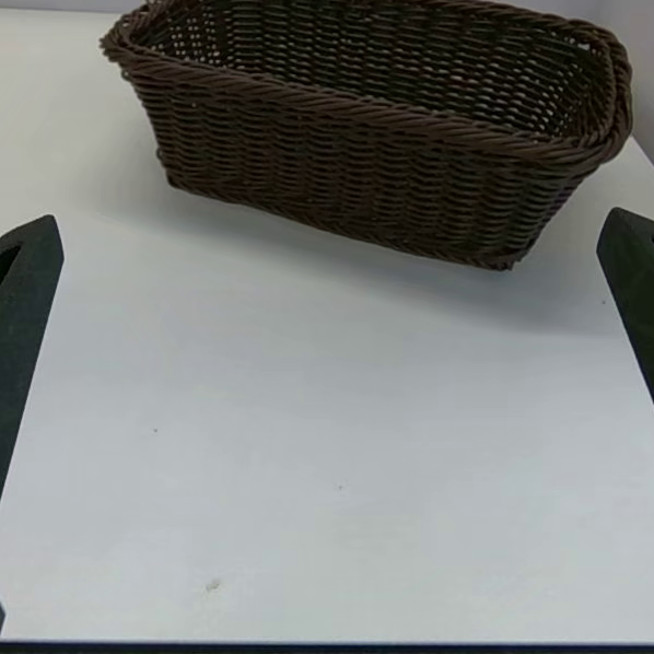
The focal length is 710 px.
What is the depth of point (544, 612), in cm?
25.7
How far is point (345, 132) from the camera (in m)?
0.365
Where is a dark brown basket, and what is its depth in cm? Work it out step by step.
Position in the image: (376, 108)
Endpoints: (110, 62), (612, 159)
Size in pixels = √((612 − 110)² + (159 − 62)²) = 511 px
Actual size ≈ 26.3 cm
Depth = focal length × actual size / size in pixels = 710 × 26.3 / 511 = 36.5 cm
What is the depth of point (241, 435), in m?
0.314
